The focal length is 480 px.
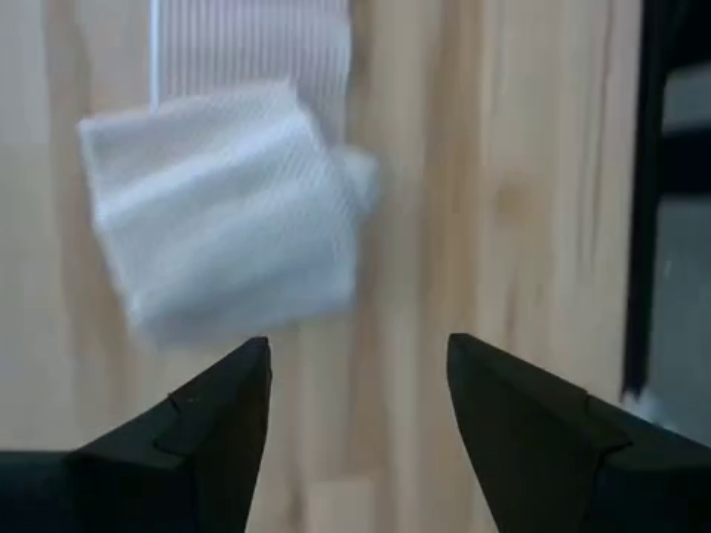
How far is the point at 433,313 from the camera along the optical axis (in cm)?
22.5

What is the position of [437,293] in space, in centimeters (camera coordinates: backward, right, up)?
(-22.5, 3.7, -1.3)

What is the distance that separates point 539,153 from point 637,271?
0.311 feet

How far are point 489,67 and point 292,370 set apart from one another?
0.527ft

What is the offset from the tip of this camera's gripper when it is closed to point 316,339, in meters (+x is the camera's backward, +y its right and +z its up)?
(-0.093, -0.017, -0.011)

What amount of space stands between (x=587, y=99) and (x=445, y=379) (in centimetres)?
15.4

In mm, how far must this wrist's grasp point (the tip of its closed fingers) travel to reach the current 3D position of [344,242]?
61

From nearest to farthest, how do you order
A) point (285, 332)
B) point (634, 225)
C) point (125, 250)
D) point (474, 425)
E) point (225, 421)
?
point (225, 421)
point (474, 425)
point (125, 250)
point (285, 332)
point (634, 225)

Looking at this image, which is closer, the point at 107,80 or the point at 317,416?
the point at 107,80

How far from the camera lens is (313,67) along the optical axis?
0.619 ft

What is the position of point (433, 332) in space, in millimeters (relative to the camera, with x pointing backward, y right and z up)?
(-227, 35, -31)

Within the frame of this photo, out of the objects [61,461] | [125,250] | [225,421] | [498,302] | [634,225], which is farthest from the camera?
[634,225]

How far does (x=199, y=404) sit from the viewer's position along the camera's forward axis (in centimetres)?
6.7

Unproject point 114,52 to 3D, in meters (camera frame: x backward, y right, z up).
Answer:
(-0.159, -0.083, 0.074)

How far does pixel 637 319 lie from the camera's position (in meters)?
0.28

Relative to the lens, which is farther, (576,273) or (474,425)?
(576,273)

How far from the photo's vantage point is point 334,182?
0.15 meters

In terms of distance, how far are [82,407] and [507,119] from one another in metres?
0.22

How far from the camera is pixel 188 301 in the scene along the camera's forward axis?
0.486 feet

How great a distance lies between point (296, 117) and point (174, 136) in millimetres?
47

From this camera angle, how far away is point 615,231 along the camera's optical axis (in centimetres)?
26.6

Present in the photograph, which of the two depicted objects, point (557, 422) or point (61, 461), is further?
point (557, 422)

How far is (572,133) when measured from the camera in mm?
246

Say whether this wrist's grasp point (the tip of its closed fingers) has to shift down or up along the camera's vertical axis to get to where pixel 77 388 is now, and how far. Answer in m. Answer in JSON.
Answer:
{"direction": "down", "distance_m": 0.025}

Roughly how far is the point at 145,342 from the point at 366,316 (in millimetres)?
92

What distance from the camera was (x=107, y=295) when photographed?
0.547ft

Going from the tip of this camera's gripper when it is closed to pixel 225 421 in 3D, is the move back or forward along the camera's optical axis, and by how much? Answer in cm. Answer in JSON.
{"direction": "back", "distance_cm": 4.5}
